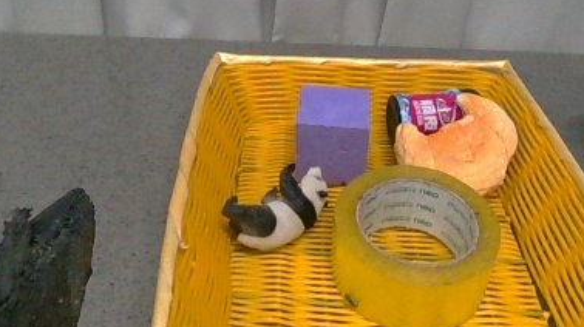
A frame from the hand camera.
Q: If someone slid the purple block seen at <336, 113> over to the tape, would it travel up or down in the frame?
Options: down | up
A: down
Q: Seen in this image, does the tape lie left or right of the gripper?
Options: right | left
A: right
